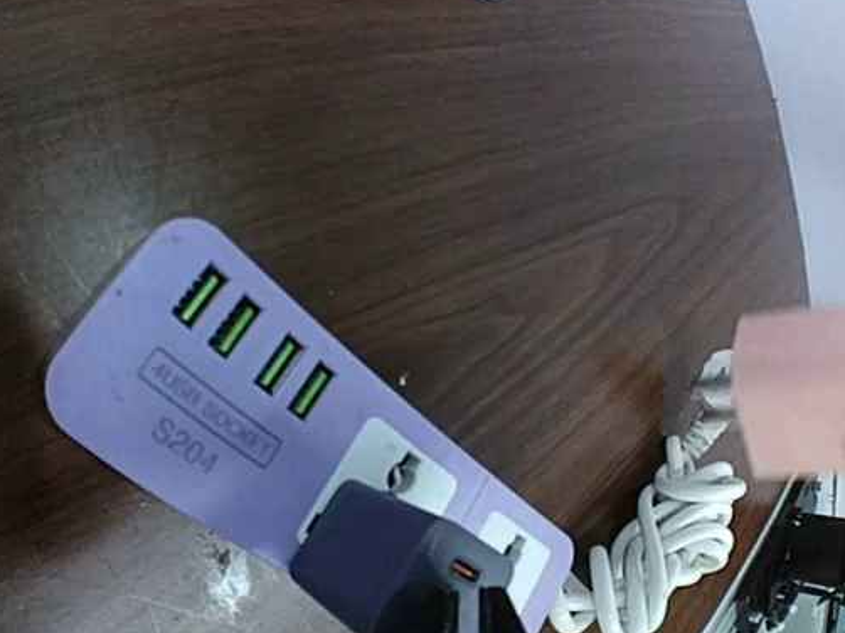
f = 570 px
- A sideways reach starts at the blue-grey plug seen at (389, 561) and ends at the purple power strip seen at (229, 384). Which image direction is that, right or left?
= left
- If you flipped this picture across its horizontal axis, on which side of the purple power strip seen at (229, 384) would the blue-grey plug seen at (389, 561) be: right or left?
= right
